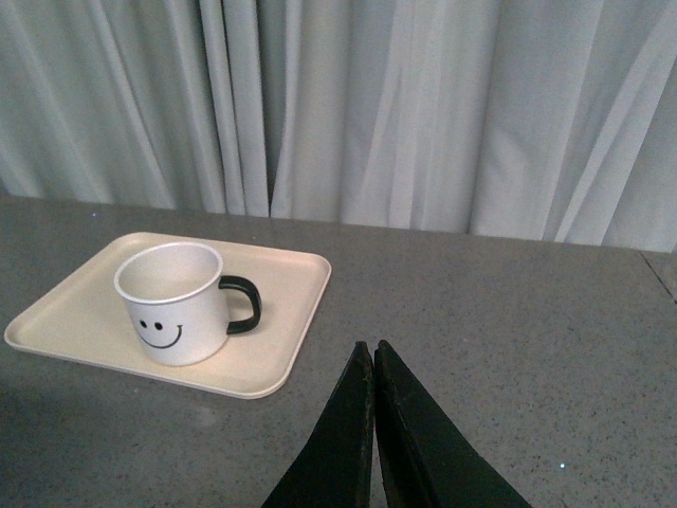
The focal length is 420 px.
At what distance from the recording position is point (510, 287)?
507 mm

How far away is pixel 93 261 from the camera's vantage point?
0.545 meters

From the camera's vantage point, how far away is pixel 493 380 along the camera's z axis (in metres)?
0.388

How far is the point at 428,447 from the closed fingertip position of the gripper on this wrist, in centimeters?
3.6

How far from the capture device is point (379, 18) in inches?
17.92

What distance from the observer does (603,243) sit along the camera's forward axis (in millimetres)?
582

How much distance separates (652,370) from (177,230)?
60.9cm

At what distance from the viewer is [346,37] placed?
0.498m

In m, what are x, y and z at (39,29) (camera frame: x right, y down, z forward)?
(-0.406, -0.312, 0.566)

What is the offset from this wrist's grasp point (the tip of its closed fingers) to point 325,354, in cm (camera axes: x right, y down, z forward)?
(-2.1, 7.1, 31.6)

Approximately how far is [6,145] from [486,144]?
2.468 ft

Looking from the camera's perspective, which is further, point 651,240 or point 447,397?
point 651,240

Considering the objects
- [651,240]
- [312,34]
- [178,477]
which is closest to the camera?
[178,477]

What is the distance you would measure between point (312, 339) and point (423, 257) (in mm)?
211

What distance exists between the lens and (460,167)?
0.583 m

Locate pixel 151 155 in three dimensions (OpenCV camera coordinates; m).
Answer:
(-0.286, -0.159, 0.640)

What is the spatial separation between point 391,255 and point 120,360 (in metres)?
0.343

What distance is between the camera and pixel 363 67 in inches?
19.50

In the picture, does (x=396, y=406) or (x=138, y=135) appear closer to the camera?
(x=396, y=406)

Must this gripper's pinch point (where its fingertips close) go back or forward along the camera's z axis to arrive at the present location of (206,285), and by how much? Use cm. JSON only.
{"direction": "forward", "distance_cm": 26.4}

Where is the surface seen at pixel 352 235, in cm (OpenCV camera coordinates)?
(2.0, -3.5, 61.8)

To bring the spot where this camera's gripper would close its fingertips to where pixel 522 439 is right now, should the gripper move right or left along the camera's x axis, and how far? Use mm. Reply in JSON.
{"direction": "right", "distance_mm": 139}

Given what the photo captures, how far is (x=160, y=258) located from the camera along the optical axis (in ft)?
1.379

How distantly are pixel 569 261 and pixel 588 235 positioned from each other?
0.056m

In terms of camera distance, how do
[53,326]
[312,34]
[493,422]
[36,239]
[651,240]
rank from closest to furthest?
[493,422] < [53,326] < [312,34] < [651,240] < [36,239]

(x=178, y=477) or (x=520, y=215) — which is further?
(x=520, y=215)

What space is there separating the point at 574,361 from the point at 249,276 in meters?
0.370
